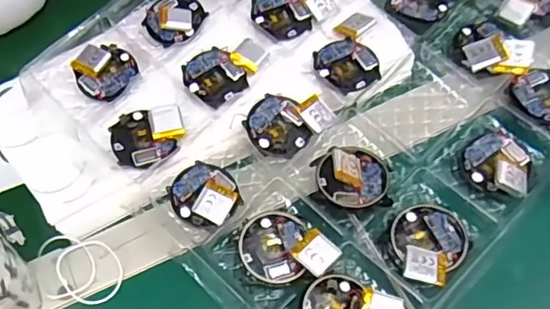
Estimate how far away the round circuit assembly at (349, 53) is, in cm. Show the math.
Endpoints: (351, 14), (351, 93)
Real span ~ 5.5 cm
Span in pixels = 93 - 14 = 79 px
Focal length ~ 550 px
Depth = focal length * real span / span in pixels = 550 * 5.5 / 79 = 38.3 cm
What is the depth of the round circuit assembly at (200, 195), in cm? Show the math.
Endpoints: (178, 175), (230, 216)
Real span ~ 4.2 cm
Span in pixels = sqrt((230 - 178)**2 + (216 - 175)**2) = 66 px
Depth = focal length * real span / span in pixels = 550 * 4.2 / 66 = 35.0 cm
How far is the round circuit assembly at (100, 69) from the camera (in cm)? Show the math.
Endpoints: (72, 70), (139, 70)
Real span ~ 4.7 cm
Span in pixels = 139 - 72 = 67 px
Depth = focal length * real span / span in pixels = 550 * 4.7 / 67 = 38.6 cm
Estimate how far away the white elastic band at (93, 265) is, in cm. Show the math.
Endpoints: (39, 257), (119, 257)
Real span ~ 5.3 cm
Span in pixels = 119 - 39 = 80 px
Depth = focal length * real span / span in pixels = 550 * 5.3 / 80 = 36.4 cm
